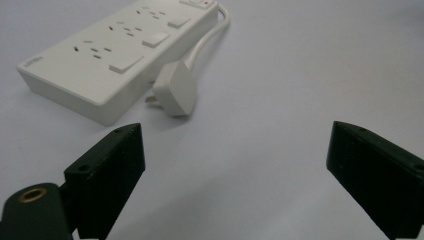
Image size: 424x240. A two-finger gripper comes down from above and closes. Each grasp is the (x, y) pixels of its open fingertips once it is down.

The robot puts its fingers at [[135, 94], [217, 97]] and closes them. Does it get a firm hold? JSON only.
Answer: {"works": true}

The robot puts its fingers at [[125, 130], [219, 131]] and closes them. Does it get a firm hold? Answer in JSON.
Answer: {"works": false, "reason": "misses"}

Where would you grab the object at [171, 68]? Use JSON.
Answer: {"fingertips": [[148, 92], [206, 103]]}

